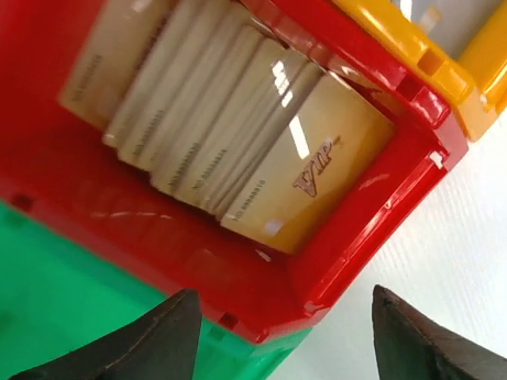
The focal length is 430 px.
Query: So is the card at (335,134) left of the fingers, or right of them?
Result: right
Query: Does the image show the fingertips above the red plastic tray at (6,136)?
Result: no
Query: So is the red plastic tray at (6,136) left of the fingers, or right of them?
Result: left
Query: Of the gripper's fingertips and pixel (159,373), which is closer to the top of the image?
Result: the gripper's fingertips
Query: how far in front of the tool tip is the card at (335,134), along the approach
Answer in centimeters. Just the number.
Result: 9.1
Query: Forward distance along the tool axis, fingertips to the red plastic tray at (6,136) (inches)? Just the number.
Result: 2.0
